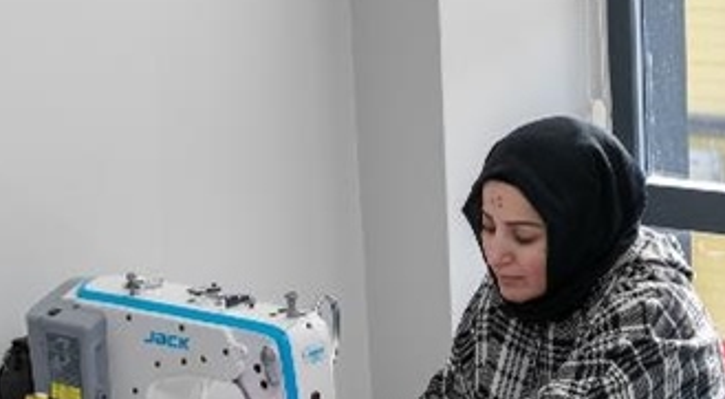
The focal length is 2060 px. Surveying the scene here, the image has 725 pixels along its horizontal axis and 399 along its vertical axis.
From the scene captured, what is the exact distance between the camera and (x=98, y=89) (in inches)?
123

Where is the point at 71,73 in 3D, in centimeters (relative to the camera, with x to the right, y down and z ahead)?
(-43, -19, 310)

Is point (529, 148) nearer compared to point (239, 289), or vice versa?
point (529, 148)

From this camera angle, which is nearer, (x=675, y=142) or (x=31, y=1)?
(x=31, y=1)

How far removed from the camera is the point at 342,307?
358 cm

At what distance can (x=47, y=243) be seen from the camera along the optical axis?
10.1 feet

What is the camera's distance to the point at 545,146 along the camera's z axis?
8.47 feet

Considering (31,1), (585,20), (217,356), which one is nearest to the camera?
(217,356)

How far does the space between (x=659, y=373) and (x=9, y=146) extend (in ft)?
3.52

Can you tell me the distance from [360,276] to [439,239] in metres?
0.20

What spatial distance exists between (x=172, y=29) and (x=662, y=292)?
105 centimetres

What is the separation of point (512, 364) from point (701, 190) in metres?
0.94

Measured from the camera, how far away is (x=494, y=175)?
8.57 feet

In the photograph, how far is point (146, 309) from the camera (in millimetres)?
2671

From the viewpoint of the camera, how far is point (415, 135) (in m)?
3.47

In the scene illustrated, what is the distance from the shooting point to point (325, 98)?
138 inches

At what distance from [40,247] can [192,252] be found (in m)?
0.32

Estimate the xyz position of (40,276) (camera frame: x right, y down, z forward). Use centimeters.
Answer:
(-48, 11, 309)

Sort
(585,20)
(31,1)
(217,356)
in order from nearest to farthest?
(217,356)
(31,1)
(585,20)

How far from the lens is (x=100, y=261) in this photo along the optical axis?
3.18 meters

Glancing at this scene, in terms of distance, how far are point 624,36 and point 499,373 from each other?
43.5 inches

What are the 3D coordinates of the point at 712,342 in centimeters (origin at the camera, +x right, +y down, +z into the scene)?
(43, 18, 254)
